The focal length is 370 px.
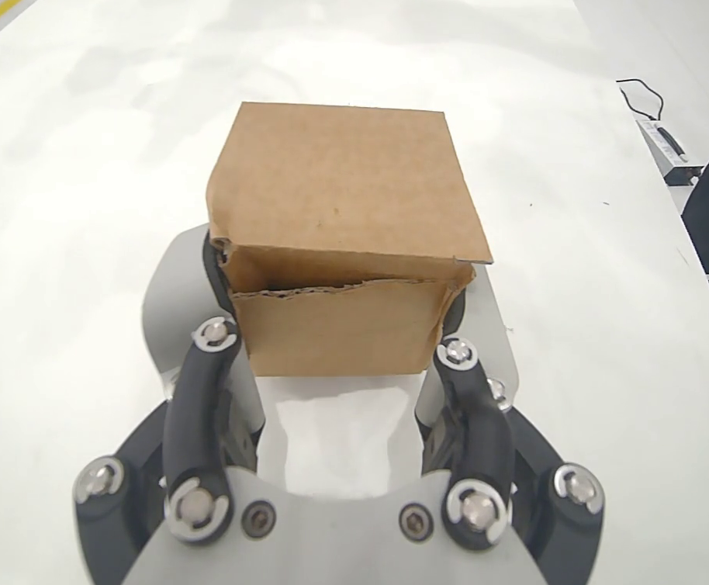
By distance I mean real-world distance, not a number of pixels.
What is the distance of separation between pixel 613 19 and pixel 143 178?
108.46 inches

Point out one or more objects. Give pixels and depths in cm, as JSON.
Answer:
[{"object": "carton", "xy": [344, 188], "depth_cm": 11.0}]

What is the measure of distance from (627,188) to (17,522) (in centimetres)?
38.1

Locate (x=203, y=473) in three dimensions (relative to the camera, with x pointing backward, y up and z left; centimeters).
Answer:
(-6.2, -3.0, 2.5)

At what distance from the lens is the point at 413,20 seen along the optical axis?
350 millimetres

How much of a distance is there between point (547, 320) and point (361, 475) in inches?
4.77

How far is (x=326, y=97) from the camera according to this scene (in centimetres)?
28.1

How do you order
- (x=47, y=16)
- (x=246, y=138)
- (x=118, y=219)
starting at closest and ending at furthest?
(x=246, y=138), (x=118, y=219), (x=47, y=16)

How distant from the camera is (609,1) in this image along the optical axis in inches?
81.14

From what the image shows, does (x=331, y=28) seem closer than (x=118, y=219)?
No

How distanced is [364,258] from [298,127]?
6.3cm

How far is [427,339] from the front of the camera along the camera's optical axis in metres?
0.13

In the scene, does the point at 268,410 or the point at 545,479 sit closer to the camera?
the point at 545,479

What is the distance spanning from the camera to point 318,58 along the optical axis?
30.7cm

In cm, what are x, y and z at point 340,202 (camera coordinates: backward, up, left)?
(-10.6, 2.6, 0.4)

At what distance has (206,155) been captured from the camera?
243mm

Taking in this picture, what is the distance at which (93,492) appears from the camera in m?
0.07

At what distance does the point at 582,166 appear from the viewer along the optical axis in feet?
0.85
